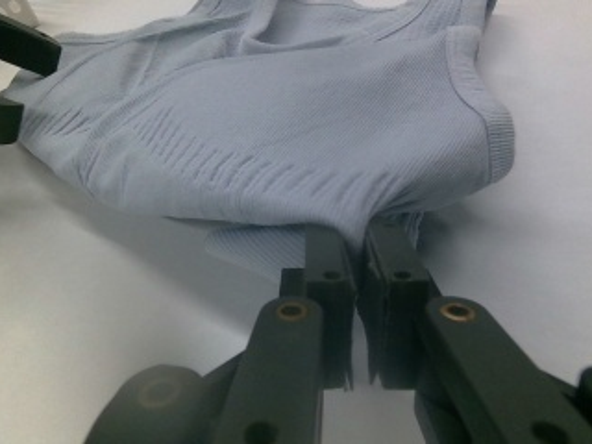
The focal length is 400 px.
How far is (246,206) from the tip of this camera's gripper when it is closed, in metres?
0.031

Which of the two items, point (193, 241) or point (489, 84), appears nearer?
point (193, 241)

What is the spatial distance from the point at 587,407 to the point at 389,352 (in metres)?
0.031

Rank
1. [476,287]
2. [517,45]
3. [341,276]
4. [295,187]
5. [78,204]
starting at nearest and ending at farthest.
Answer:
[341,276], [295,187], [476,287], [78,204], [517,45]

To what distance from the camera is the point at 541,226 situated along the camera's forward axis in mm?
153

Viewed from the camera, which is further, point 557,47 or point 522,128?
point 557,47

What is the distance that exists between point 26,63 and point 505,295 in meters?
0.289

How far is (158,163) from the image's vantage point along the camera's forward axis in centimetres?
14.9

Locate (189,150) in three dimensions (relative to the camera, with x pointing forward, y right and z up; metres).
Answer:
(0.148, -0.038, 0.026)

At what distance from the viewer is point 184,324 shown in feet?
0.511

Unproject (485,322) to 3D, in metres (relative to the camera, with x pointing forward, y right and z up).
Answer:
(0.065, 0.031, -0.017)

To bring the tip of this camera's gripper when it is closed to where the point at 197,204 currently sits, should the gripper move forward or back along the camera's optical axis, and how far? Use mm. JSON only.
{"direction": "forward", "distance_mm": 23}

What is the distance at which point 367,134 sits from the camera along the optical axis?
12.9cm

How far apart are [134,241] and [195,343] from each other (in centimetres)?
6.5

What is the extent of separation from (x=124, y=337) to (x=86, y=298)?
0.100 ft

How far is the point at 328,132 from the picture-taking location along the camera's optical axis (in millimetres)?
137

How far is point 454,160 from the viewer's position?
108 millimetres

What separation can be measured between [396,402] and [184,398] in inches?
3.42

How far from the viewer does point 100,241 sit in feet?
0.636

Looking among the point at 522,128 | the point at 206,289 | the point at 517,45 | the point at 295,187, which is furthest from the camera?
the point at 517,45

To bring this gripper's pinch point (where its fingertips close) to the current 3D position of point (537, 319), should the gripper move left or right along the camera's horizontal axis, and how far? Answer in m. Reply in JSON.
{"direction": "right", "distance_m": 0.067}

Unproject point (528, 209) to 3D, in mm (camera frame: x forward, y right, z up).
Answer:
(159, 95, 5)

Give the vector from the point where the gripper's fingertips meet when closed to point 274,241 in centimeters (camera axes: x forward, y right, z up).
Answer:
(1.3, -2.0, 0.0)

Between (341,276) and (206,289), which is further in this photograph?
(206,289)

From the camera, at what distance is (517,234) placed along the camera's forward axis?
15.3 cm

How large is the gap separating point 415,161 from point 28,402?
15.6 centimetres

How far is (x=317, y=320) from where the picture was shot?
6.7 centimetres
